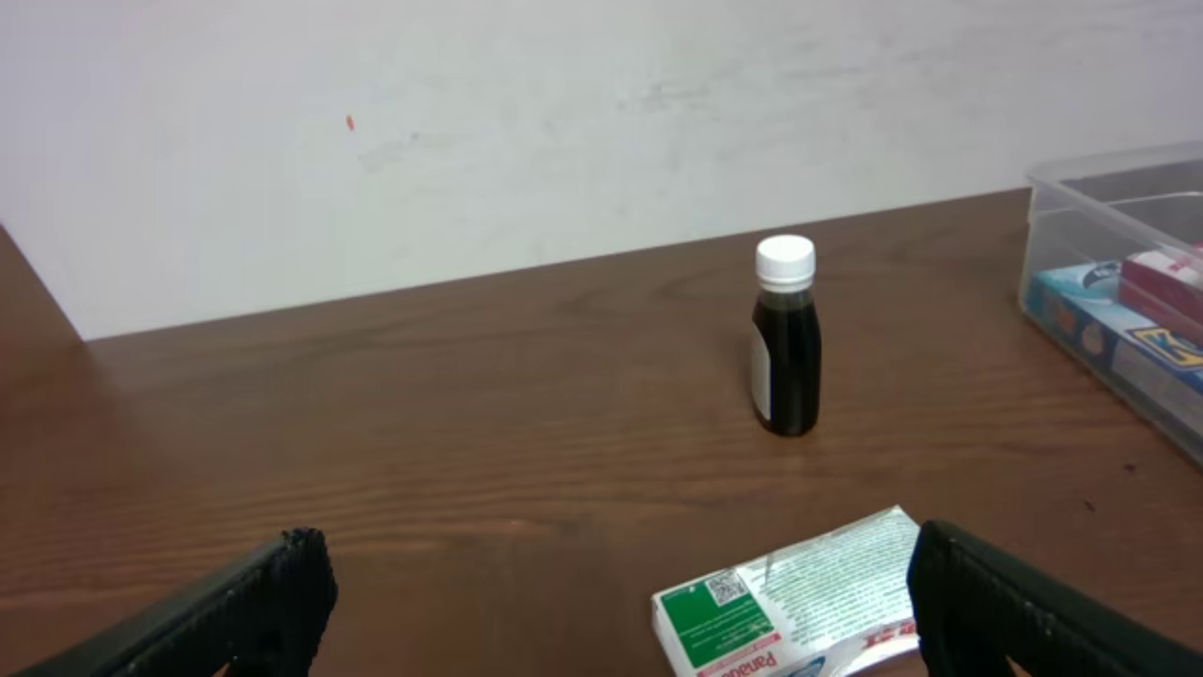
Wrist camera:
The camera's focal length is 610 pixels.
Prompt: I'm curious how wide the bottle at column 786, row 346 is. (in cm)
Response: ~3.5cm

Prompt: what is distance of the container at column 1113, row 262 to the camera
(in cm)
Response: ~33.4cm

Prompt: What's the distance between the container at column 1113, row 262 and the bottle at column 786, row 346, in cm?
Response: ~19.0cm

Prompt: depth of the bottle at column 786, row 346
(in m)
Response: ~0.329m

